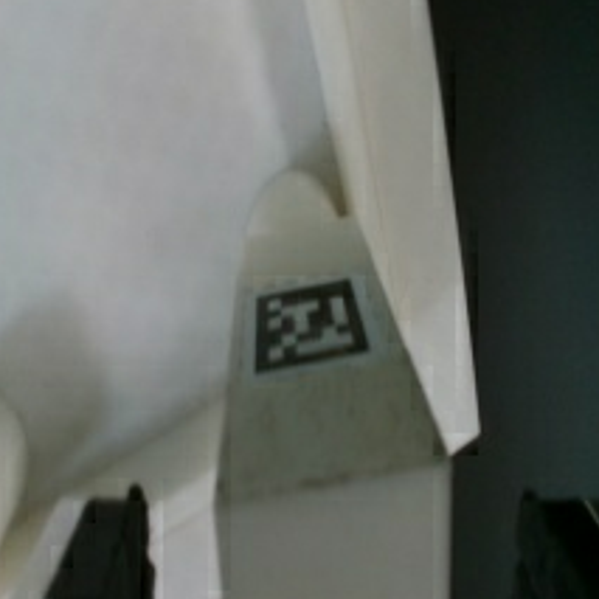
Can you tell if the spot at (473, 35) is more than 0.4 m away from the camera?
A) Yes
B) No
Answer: B
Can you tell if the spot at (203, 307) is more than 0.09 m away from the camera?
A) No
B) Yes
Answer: B
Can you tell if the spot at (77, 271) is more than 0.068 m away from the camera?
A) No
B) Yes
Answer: B
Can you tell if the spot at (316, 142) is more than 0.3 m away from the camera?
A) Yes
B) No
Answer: B
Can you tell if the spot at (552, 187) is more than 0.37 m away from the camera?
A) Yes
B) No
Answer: B
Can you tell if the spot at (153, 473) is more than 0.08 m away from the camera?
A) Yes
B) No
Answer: A
